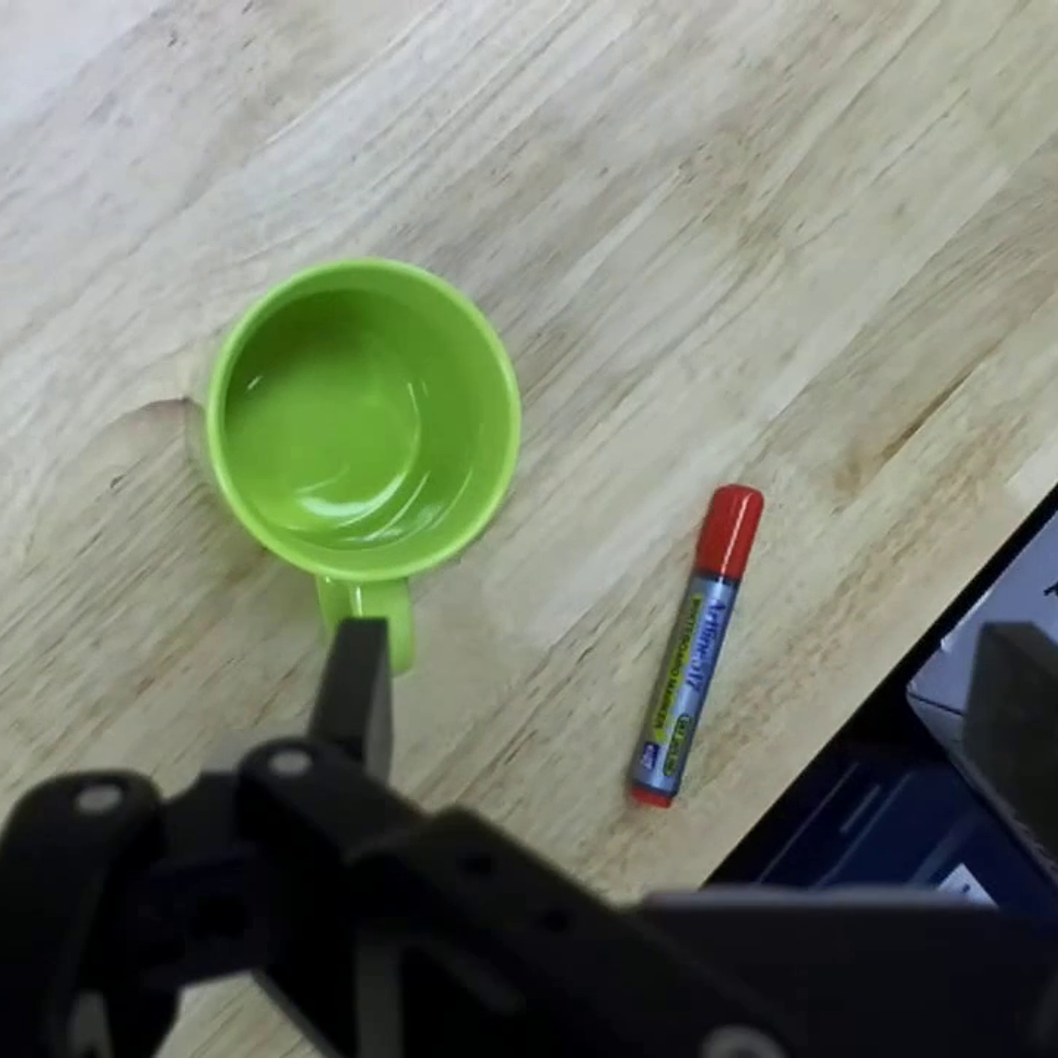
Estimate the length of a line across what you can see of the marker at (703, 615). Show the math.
True size ≈ 12.8 cm
Endpoints: (648, 804), (742, 485)
Apparent size = √((742 − 648)² + (804 − 485)²) = 333 px
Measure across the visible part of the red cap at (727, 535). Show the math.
True size ≈ 3.7 cm
Endpoints: (716, 575), (741, 485)
Apparent size = √((741 − 716)² + (575 − 485)²) = 93 px
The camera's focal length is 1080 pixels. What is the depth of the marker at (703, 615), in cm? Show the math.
Distance = focal length × true size ÷ apparent size = 1080 × 12.8 ÷ 333 = 41.5 cm
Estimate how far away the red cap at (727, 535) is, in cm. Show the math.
Distance = focal length × true size ÷ apparent size = 1080 × 3.7 ÷ 93 = 43.0 cm
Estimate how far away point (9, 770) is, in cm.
35.4
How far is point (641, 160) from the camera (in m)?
0.408
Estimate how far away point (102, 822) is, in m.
0.103
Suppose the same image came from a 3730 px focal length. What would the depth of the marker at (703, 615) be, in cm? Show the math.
Distance = focal length × true size ÷ apparent size = 3730 × 12.8 ÷ 333 = 143.4 cm
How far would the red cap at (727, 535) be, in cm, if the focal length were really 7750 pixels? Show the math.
Distance = focal length × true size ÷ apparent size = 7750 × 3.7 ÷ 93 = 308.3 cm
